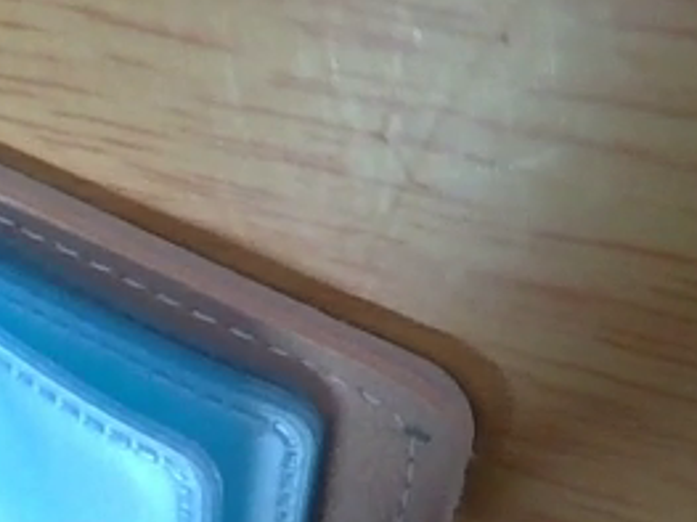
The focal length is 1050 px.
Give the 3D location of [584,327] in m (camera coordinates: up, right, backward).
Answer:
(-0.004, 0.014, -0.063)

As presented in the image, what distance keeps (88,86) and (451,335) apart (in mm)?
29

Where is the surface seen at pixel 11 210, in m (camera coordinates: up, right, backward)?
(0.004, -0.025, -0.079)

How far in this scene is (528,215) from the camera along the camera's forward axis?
0.198 ft

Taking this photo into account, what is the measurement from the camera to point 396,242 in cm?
6.6

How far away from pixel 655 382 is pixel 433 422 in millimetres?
15

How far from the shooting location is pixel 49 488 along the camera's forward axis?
0.084m

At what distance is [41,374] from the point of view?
77 millimetres

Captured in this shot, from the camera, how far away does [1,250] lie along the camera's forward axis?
0.082 meters

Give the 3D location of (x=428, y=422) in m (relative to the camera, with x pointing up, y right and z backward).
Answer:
(-0.011, 0.005, -0.070)

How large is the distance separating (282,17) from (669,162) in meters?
0.023

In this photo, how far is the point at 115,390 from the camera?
0.076 metres

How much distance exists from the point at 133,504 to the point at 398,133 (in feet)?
0.120

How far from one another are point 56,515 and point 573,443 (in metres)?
0.044

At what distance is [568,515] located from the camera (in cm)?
7.2

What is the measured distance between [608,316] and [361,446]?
0.86 inches

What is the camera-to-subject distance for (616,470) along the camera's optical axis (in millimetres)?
68

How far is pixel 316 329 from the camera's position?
0.071m
